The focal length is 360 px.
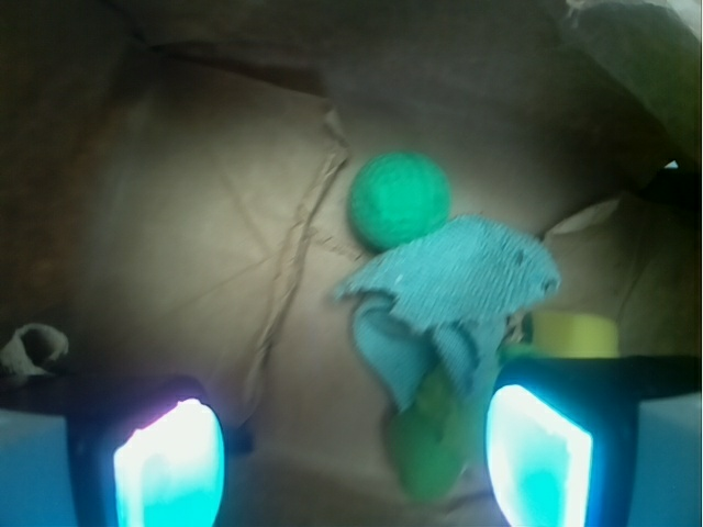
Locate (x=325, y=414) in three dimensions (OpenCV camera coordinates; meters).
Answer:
(-0.004, 0.066, 0.161)

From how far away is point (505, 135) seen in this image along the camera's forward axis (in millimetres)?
159

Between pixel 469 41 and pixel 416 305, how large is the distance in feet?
0.332

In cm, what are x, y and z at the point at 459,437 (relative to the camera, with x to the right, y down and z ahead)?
(4.8, 6.5, 13.6)

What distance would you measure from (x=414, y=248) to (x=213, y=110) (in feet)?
0.366

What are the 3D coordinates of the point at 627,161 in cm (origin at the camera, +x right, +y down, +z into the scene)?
(13.6, -4.9, 15.7)

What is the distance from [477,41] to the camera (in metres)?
0.130

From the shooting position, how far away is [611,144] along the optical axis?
0.501 ft

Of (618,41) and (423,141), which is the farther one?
(423,141)

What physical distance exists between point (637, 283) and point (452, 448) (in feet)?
0.390

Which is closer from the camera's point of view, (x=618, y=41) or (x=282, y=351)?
(x=618, y=41)

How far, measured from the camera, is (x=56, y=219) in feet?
0.505

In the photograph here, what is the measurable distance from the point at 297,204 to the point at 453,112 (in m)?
0.080

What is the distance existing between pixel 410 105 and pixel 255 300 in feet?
0.365

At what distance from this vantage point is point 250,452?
0.514ft

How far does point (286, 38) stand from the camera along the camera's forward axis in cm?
14.6

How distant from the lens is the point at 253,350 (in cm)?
16.2

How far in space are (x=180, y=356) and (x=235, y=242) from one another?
0.185 feet

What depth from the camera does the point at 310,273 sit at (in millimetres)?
166

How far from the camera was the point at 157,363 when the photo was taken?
0.519 feet
